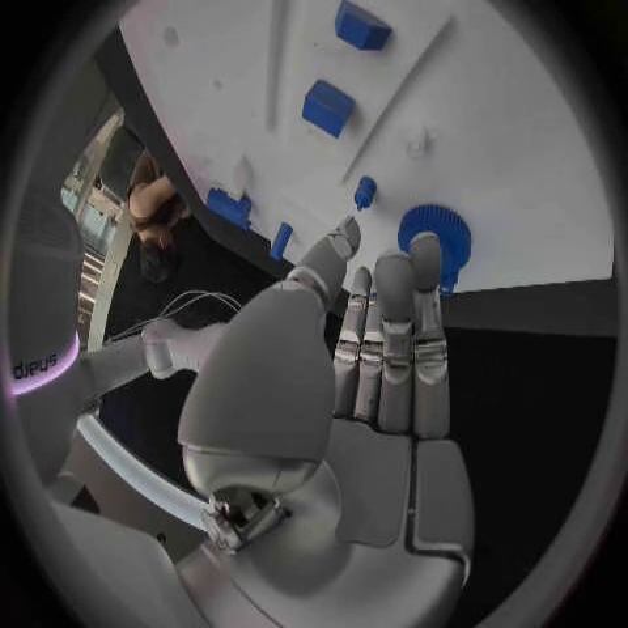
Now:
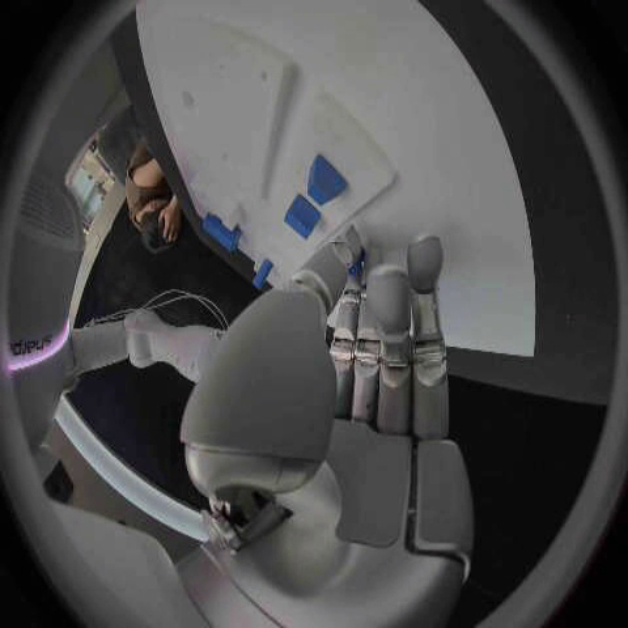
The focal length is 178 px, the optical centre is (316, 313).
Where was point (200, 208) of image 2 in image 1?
[202, 186]
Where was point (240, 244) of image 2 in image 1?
[250, 216]
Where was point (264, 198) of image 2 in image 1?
[273, 126]
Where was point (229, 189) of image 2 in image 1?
[228, 133]
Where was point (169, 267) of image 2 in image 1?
[183, 270]
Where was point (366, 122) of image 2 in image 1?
out of view
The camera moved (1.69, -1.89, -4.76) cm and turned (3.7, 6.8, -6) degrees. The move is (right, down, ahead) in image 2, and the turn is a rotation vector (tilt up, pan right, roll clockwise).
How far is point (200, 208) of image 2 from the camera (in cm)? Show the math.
In image 1: (202, 186)
Lens distortion: too large to triangulate
Depth ≈ 27.6 cm
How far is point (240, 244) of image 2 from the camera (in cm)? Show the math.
In image 1: (250, 216)
Lens distortion: too large to triangulate
Depth ≈ 31.1 cm
